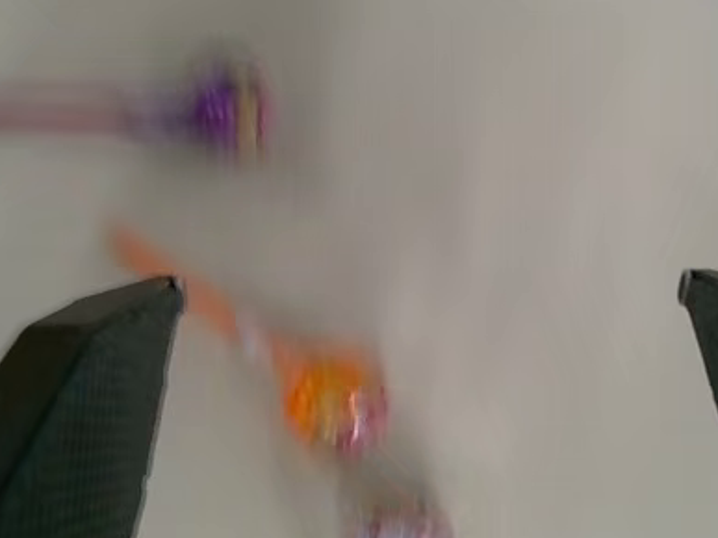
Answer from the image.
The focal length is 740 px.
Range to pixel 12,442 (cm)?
about 6.4 cm
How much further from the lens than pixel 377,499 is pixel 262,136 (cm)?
about 3.6 cm
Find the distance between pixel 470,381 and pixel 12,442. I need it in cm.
about 15.5 cm
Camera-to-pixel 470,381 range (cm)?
about 20.6 cm
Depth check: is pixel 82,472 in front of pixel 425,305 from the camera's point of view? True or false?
true
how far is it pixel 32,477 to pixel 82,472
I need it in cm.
about 0.9 cm
